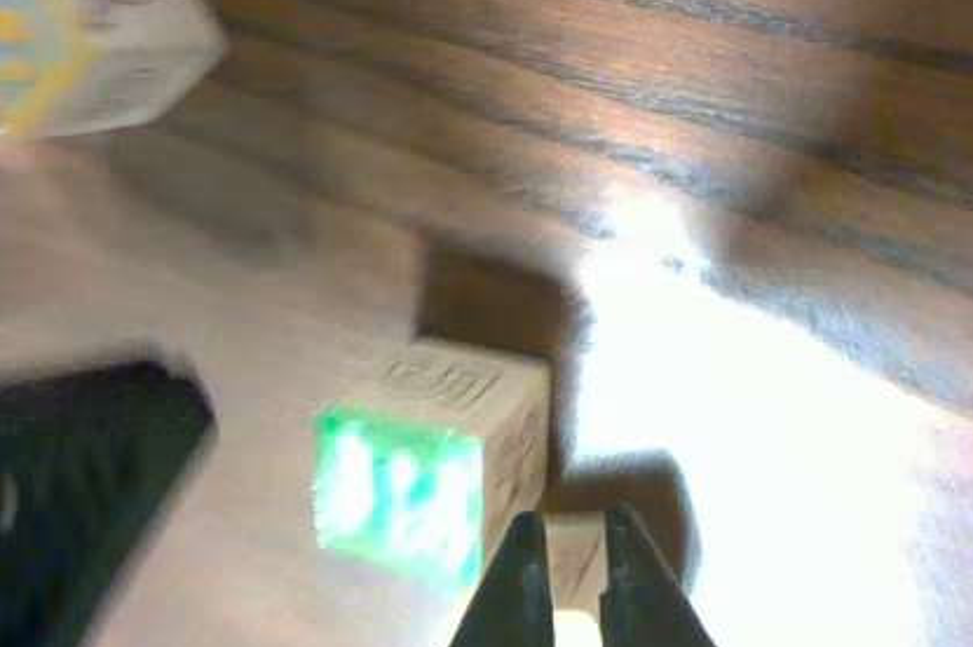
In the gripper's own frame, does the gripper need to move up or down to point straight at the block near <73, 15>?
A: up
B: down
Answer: A: up
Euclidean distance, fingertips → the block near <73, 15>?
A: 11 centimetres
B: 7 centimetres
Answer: A: 11 centimetres
